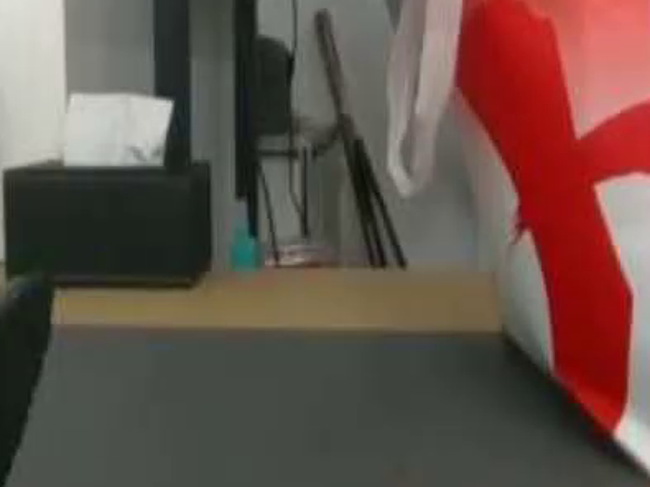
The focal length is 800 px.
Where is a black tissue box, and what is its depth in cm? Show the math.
Pixel: (92, 227)
Edge pixels: (5, 225), (211, 225)
Size in pixels = 211 - 5 = 206 px
Physical size ≈ 21.4 cm
Distance from the camera = focal length × physical size / size in pixels = 800 × 21.4 / 206 = 83.1 cm
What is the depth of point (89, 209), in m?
0.828
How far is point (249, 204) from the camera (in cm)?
155.7
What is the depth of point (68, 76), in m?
0.943
